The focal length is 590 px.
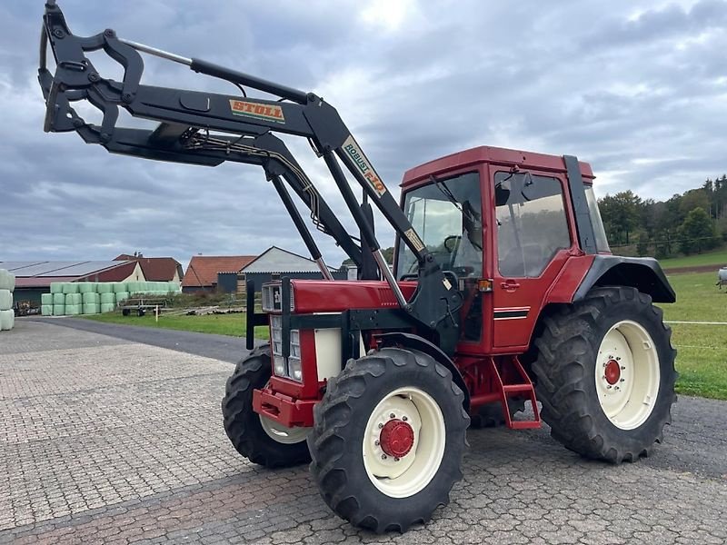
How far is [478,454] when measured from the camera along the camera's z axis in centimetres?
521

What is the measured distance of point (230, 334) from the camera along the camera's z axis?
2050 cm

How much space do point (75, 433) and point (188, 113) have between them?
16.1ft

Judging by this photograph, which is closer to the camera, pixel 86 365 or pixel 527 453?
pixel 527 453

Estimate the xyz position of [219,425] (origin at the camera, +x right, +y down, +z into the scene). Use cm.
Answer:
(-171, 182, 699)

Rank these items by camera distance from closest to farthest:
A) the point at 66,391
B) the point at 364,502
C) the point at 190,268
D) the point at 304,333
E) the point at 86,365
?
1. the point at 364,502
2. the point at 304,333
3. the point at 66,391
4. the point at 86,365
5. the point at 190,268

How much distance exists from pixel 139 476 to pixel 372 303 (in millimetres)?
2682

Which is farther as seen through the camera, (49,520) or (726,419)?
(726,419)

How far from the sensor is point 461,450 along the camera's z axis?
4.00 metres

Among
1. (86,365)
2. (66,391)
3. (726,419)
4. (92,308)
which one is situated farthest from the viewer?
(92,308)

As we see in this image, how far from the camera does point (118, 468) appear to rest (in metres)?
5.51

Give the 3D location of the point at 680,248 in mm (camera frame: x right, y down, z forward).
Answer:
(37326, -2838, 69375)

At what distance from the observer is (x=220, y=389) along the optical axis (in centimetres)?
954

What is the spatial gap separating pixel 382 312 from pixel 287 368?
841 millimetres

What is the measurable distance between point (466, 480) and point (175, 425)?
13.2 feet

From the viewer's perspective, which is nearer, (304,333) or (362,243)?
(304,333)

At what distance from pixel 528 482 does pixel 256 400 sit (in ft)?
7.17

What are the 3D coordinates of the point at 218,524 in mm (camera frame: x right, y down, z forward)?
(-983, 1710, 3992)

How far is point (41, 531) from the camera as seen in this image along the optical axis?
4.08 meters

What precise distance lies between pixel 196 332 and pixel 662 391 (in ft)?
63.3

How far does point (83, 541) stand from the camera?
3.86 metres

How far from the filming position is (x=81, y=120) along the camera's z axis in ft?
12.1

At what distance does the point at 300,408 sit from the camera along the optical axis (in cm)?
416
